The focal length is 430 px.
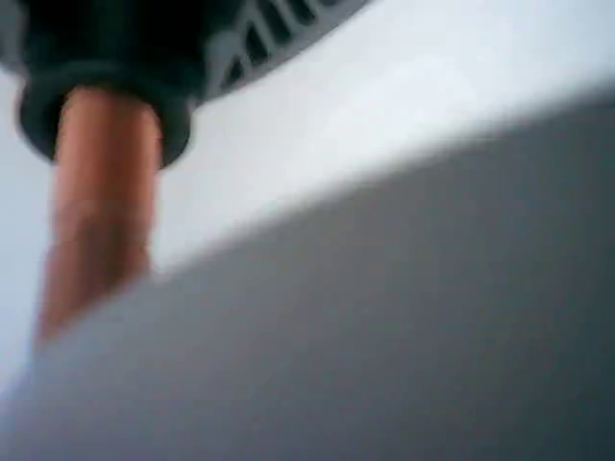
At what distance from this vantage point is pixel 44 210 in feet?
0.895

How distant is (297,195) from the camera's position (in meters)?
0.257

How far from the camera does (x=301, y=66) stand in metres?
0.296

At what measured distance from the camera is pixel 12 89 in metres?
0.314

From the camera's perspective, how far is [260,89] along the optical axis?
293 millimetres

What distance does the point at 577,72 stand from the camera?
0.271 m

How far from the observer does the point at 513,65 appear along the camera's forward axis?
276mm

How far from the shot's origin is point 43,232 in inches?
10.50

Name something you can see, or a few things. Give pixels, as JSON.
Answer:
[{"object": "dark sleeve", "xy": [107, 53]}]
